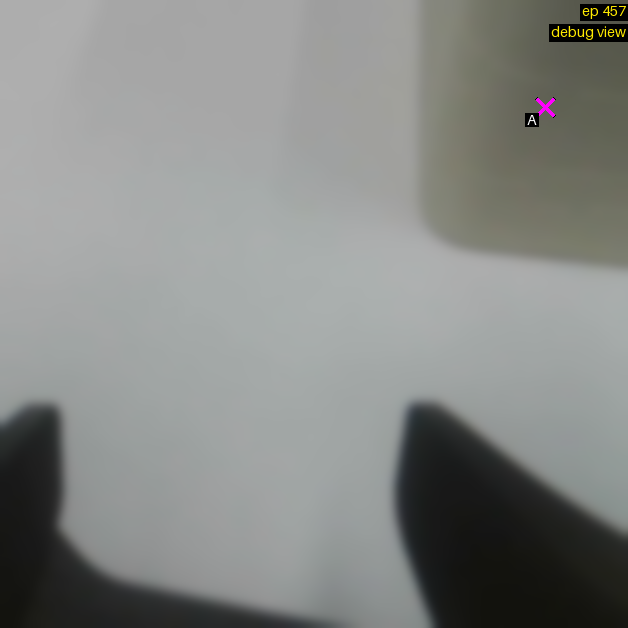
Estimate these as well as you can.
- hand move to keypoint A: 14 centimeters right, 3 centimeters up and 20 centimeters forward
